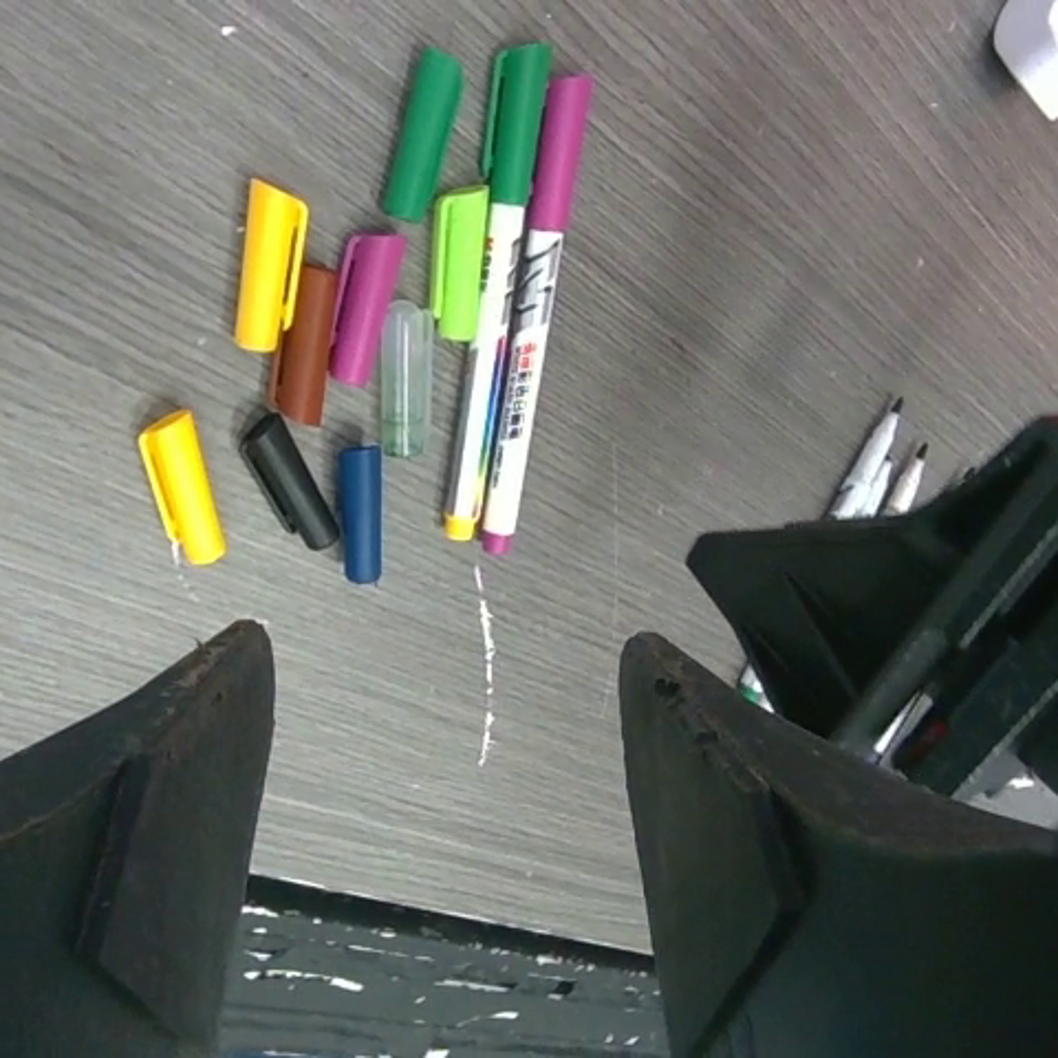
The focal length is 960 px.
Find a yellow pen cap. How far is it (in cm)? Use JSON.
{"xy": [168, 439], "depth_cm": 24.3}
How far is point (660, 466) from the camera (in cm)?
33.1
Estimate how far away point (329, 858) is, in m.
0.33
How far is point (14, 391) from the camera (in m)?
0.23
